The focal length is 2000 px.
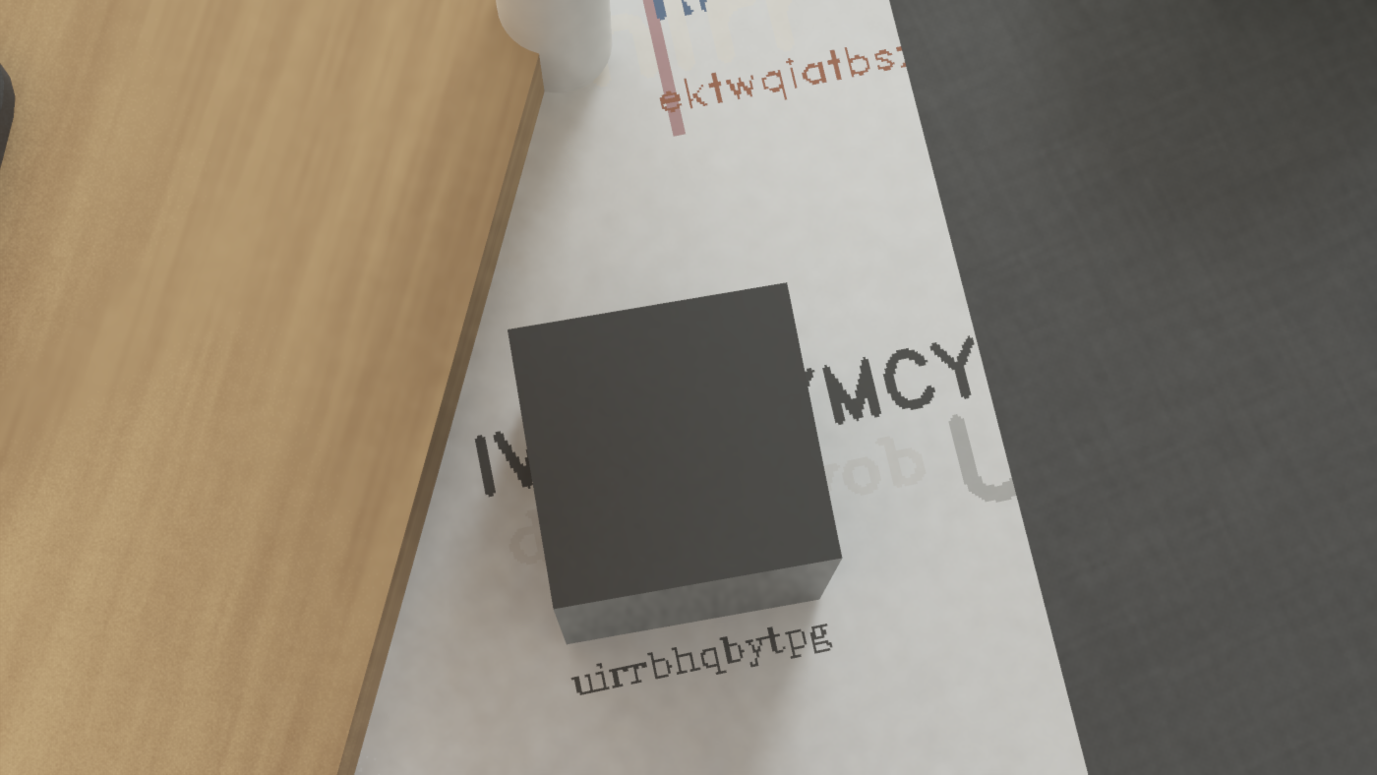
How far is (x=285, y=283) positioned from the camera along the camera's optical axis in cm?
28.0

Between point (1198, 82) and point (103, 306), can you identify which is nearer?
point (103, 306)

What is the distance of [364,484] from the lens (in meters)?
0.273

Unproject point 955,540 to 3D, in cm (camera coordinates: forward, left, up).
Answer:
(28.7, -3.8, -2.2)

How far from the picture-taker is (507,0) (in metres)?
0.276

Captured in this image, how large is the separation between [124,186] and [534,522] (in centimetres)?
7.5

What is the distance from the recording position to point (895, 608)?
284 millimetres

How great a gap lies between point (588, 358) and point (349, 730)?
0.196ft

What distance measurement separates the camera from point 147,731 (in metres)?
0.265

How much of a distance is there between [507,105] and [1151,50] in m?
0.099

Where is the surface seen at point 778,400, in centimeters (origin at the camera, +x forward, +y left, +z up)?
(25.4, -1.1, -0.2)

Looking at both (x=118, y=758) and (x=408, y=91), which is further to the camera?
(x=408, y=91)

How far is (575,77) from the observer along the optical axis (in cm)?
29.8

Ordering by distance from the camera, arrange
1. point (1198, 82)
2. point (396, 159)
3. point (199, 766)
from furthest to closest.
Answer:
point (1198, 82)
point (396, 159)
point (199, 766)

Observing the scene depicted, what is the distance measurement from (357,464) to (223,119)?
54mm

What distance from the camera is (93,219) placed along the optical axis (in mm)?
282

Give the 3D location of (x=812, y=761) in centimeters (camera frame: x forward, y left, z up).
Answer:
(27.9, -1.7, -5.2)

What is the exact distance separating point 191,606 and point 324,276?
0.049 m

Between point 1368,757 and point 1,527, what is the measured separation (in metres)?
0.191

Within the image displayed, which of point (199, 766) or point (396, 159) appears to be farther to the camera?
point (396, 159)

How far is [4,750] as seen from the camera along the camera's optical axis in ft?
0.865

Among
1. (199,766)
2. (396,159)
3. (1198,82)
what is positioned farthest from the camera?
(1198,82)

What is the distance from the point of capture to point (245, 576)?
0.885 feet
